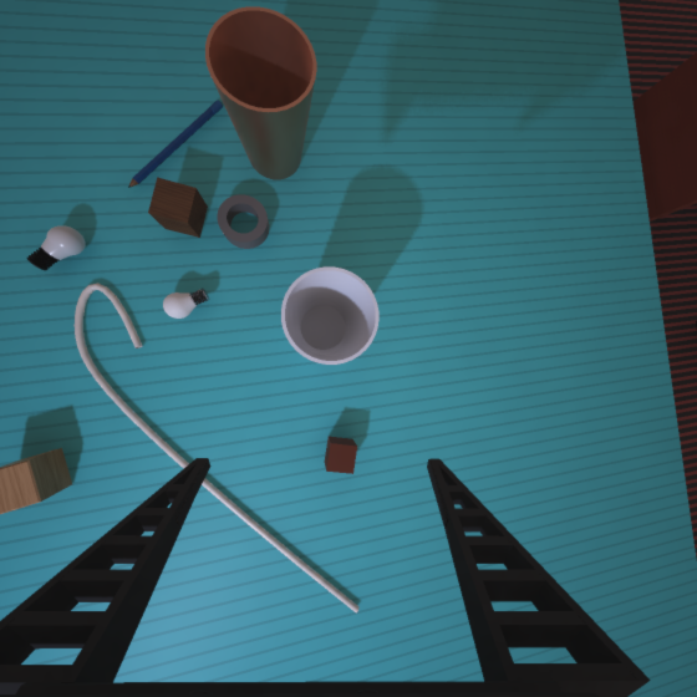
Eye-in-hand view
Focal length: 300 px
For this image, determine the depth of the bulb at pixel x=183, y=303. I need it in centimetres. Answer in a sentence.

Along the camera's viewing axis, the bulb at pixel x=183, y=303 is 29.6 cm out.

The cup at pixel x=330, y=315 or pixel x=687, y=683, which one's closer? Answer in a sentence.

Of the cup at pixel x=330, y=315 and pixel x=687, y=683, the one nearer the lens is the cup at pixel x=330, y=315.

Estimate the distance that separates pixel x=612, y=93 and the bulb at pixel x=183, y=303. I need it in centimetres. Answer in a sentence.

Taking depth into account, pixel x=612, y=93 and the bulb at pixel x=183, y=303 are 62.7 cm apart.

Could you estimate how far pixel x=408, y=405 is from the camera in centimetres? Answer in a sentence.

The distance between the camera and pixel x=408, y=405 comes out to 35.2 cm.

Pixel x=608, y=614 is how far from the camera in centimetres? Answer in a sentence.

The scene depth at pixel x=608, y=614 is 38.3 cm.

I want to know how far the block at pixel x=340, y=454 is from the camera. I need it in centimetres. Answer in a sentence.

From where the picture was taken, the block at pixel x=340, y=454 is about 30.8 cm away.

